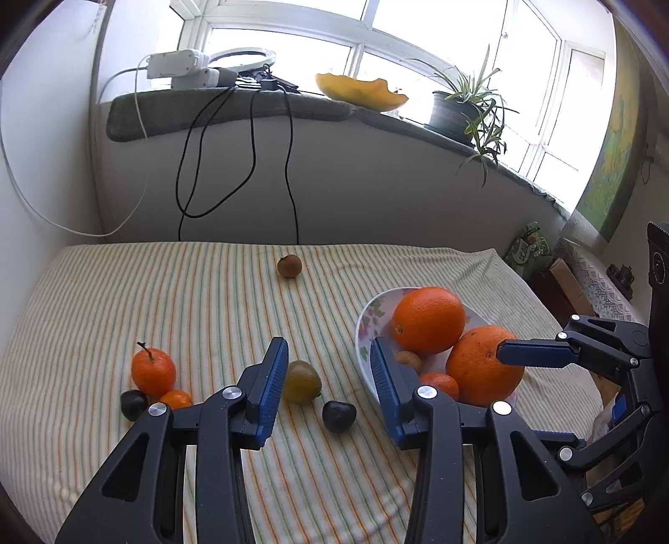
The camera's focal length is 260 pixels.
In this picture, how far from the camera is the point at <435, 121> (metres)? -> 0.505
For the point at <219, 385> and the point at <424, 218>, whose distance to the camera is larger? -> point at <424, 218>
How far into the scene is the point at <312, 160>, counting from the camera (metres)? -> 0.403
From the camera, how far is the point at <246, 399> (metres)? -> 0.074
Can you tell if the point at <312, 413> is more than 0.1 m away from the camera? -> Yes.
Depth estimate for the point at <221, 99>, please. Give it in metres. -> 0.294
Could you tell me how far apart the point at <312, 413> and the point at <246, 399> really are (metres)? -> 0.120
